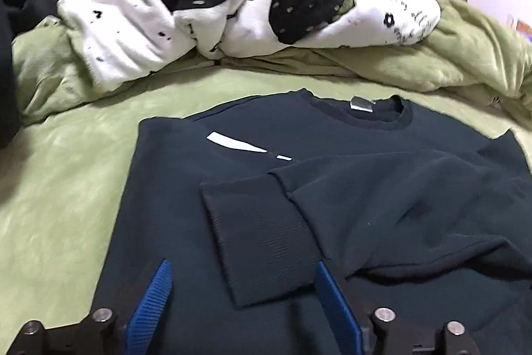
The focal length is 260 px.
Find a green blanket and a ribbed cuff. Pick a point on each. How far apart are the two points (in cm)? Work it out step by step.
Green blanket: at (24, 222), depth ≈ 19.9 cm
Ribbed cuff: at (259, 239), depth ≈ 16.7 cm
Gap in the image plane ≈ 23.2 cm
Depth gap = 19.9 − 16.7 = 3.2 cm
Total distance = √(gap in the image plane² + depth gap²) = √(23.2² + 3.2²) = 23.4 cm
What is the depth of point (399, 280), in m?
0.154
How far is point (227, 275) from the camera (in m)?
0.154
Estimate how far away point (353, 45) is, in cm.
36.0
